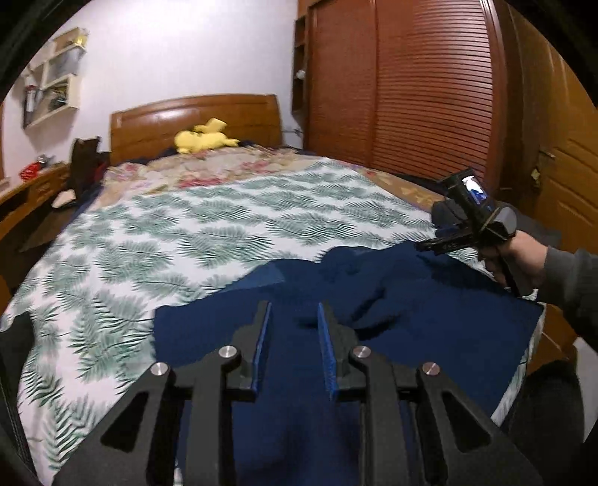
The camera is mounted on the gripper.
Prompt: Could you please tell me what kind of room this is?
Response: A bedroom

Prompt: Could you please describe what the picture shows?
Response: A bedroom seen from behind a pair of black gripper jaws, with navy blue cloth lying on a leaf-patterned bed and a hand at the right holding a black device with a small lit screen.

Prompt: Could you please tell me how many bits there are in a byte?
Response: Eight bits

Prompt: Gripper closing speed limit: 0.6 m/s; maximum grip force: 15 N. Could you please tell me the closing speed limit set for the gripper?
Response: The gripper's closing speed limit is 0.6 m/s.

Prompt: Would you say point column 168, row 163 is behind point column 224, row 340, depth-wise, from the camera's view? Reply YES or NO.
Response: YES

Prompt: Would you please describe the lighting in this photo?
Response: The room is lit fairly evenly, with the pale wall looking bright and the dark cloth and grippers in the foreground looking much darker.

Prompt: Where along the depth axis is the bed near column 231, row 224, counting from the camera? Round it.
Response: 55 centimetres

